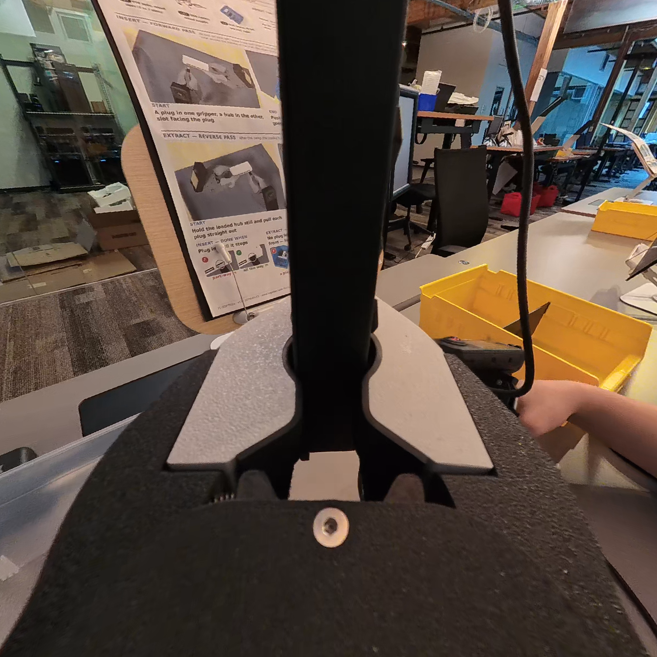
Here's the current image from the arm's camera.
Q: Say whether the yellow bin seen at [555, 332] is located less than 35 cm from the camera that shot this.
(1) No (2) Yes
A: (1)
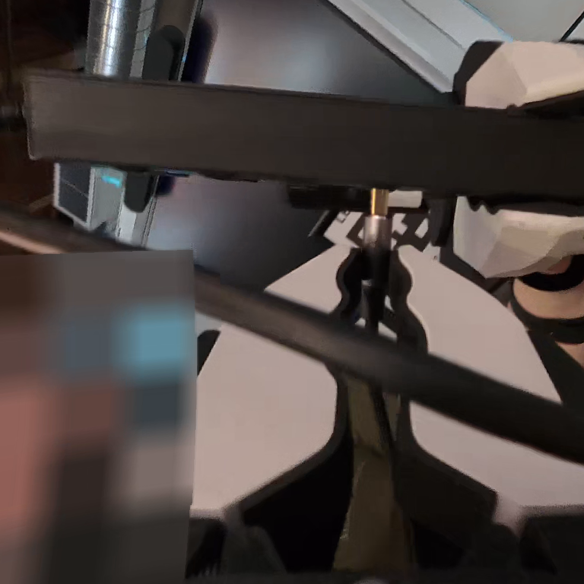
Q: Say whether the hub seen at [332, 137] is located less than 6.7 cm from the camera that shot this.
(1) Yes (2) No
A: (2)
